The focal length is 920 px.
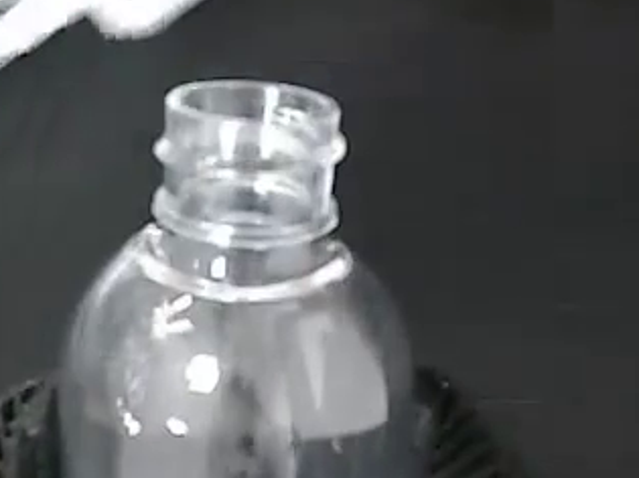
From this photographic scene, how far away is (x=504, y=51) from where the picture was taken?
0.17 metres

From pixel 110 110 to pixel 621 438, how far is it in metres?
0.12

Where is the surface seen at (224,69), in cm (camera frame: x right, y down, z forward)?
(-1.7, -3.1, 16.6)

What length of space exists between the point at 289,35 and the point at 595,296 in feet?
0.26

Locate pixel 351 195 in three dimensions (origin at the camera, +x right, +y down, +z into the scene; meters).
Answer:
(0.006, -0.008, 0.176)

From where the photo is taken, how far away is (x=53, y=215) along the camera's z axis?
170 mm

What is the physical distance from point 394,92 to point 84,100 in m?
0.06

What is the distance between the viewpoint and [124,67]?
0.538 ft

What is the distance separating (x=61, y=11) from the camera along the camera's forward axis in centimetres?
15.8

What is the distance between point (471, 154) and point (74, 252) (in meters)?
0.08

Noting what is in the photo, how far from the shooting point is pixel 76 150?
16.7 cm

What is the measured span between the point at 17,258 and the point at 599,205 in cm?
11.1

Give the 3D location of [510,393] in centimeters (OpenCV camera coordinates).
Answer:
(3.8, 3.2, 19.2)

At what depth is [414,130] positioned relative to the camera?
0.571 ft

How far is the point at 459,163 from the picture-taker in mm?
177

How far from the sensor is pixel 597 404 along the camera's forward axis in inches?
7.66

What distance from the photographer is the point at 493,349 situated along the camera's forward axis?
0.19 m
